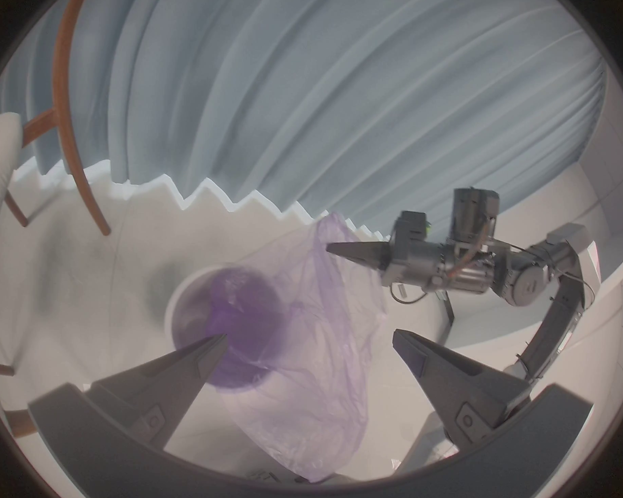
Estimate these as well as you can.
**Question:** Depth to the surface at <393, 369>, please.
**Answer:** Approx. 84.9 cm.

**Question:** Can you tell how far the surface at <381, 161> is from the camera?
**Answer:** Approx. 59.5 cm.

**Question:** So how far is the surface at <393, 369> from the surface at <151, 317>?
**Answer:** Approx. 115.7 cm.

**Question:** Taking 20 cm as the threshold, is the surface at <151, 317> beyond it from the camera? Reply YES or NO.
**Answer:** YES.

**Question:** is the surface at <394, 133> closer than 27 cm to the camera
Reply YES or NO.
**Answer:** NO.

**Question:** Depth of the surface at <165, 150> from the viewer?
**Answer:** Approx. 38.9 cm.

